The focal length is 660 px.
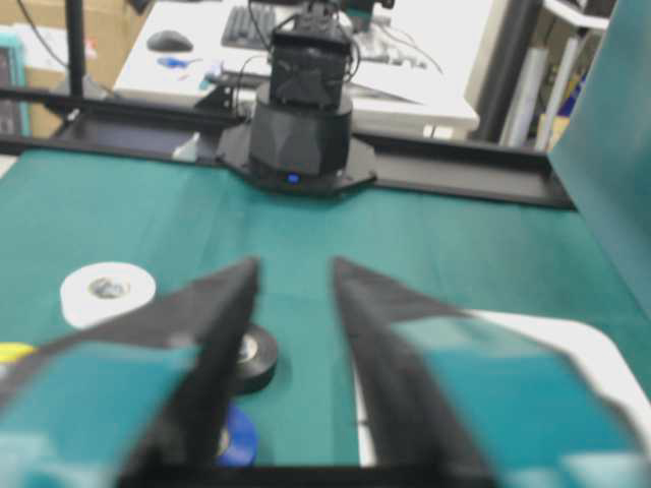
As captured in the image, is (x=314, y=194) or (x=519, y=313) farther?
(x=314, y=194)

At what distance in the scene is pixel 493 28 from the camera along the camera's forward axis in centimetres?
345.0

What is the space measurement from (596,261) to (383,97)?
0.786 m

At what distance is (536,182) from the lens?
95.2 centimetres

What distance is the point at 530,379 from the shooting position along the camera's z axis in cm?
8.2

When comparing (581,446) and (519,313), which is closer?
(581,446)

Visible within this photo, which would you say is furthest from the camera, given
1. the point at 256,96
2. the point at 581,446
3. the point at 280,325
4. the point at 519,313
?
the point at 256,96

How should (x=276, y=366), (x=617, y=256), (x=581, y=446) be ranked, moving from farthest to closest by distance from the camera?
(x=617, y=256) > (x=276, y=366) > (x=581, y=446)

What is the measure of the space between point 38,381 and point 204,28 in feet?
5.754

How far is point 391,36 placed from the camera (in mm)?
1833

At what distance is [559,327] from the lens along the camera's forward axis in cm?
56.5

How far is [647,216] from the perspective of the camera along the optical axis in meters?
0.723

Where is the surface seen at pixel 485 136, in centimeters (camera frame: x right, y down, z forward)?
(89.9, -63.7, 361.2)

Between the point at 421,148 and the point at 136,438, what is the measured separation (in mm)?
956

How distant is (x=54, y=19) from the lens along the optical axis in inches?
92.63

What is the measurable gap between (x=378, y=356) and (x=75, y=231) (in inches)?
24.20

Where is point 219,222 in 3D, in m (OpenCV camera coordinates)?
(-0.111, -0.034, 0.719)

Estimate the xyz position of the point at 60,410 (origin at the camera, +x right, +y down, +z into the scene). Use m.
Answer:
(-0.028, 0.017, 0.071)

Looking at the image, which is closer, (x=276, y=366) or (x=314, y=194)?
(x=276, y=366)

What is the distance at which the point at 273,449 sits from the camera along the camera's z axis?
45.7cm

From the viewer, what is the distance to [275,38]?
0.802 m

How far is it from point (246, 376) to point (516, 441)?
0.063 meters

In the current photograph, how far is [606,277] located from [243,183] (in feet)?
1.421
